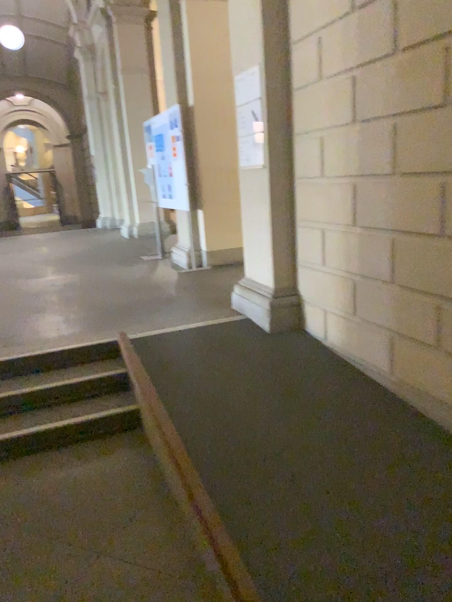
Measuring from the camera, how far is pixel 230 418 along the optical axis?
2.61m

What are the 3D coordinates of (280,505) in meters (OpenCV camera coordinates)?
(0.22, 0.85, 2.00)

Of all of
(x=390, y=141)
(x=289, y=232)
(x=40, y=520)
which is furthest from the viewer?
(x=289, y=232)

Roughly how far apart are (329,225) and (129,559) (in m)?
2.22

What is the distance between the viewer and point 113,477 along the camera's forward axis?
2.66 meters

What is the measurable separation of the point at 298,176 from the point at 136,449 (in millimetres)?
2097

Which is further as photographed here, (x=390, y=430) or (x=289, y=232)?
(x=289, y=232)

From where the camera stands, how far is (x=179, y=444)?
233cm

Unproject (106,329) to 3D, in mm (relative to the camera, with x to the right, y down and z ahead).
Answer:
(-952, 279, 3992)

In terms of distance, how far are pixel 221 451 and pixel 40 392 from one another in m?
1.56

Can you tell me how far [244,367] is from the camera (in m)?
3.18

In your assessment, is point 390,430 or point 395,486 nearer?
point 395,486

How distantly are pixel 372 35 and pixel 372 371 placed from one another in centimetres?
185

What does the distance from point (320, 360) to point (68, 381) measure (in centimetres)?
168

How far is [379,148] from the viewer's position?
265cm

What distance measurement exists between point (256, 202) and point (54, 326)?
6.40 ft

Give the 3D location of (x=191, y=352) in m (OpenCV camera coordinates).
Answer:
(-0.23, 0.40, 3.40)

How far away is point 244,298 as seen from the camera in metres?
4.15

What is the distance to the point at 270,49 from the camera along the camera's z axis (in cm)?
340

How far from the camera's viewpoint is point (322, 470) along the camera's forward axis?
7.17 feet

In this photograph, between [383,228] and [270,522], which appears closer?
[270,522]

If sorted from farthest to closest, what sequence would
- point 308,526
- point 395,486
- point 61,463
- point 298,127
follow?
point 298,127 → point 61,463 → point 395,486 → point 308,526

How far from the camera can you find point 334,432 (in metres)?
2.45
